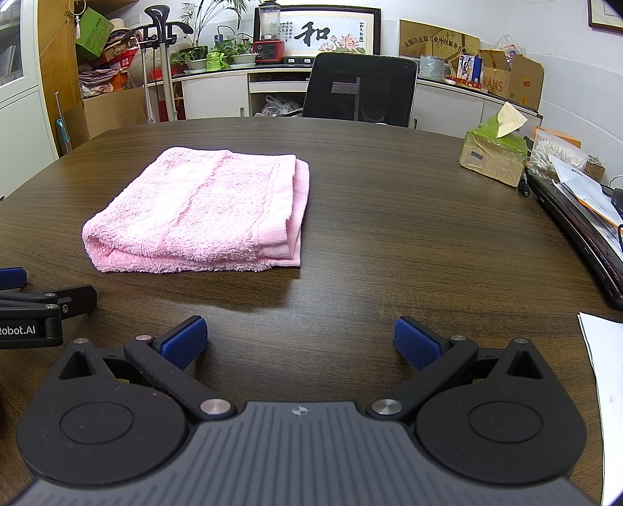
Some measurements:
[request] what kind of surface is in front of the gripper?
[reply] a dark brown wooden table
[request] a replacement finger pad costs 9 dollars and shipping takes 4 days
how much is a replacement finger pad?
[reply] a replacement finger pad costs 9 dollars.
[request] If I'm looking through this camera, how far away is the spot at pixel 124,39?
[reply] Approximately 91.6 centimetres.
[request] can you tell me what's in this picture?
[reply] a robot gripper faces a table with a folded pink towel on it, with papers and a tissue pack off to the right and a black chair and cluttered cabinets behind.
